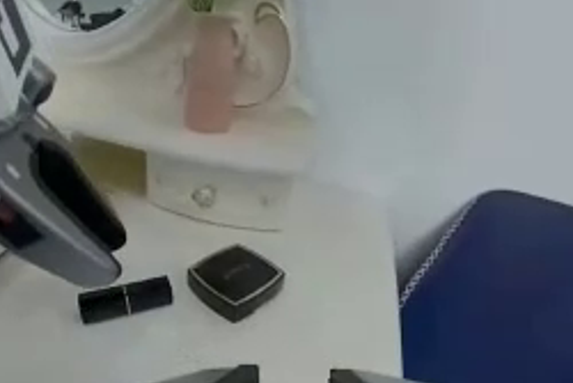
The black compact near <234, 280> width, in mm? Width-wise, the black compact near <234, 280> comes in at 66 mm.
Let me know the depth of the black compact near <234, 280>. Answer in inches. In camera coordinates, the black compact near <234, 280> has a depth of 11.2 in.
